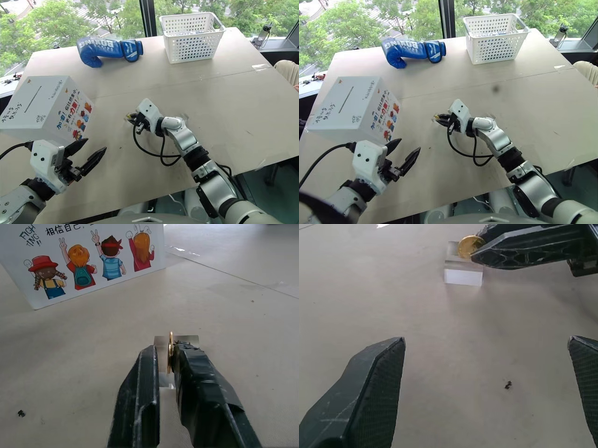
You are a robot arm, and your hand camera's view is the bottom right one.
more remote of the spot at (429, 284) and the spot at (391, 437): spot at (429, 284)
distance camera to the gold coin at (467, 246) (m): 0.211
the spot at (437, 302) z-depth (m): 0.212
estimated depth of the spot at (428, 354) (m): 0.185
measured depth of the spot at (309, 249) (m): 0.254
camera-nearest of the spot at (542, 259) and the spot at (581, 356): spot at (581, 356)
